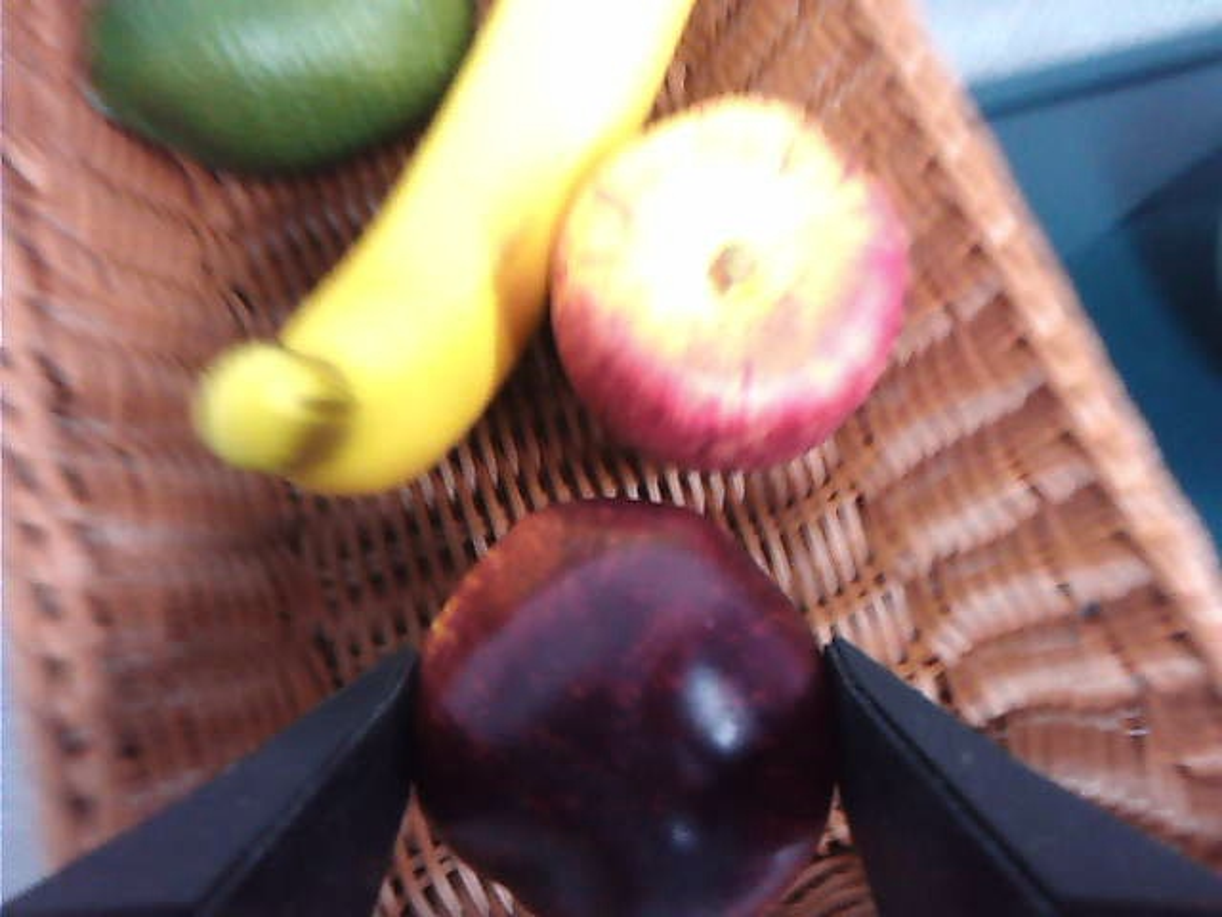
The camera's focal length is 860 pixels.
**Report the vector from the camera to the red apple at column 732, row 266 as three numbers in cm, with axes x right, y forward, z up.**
(1.9, 15.7, 3.5)

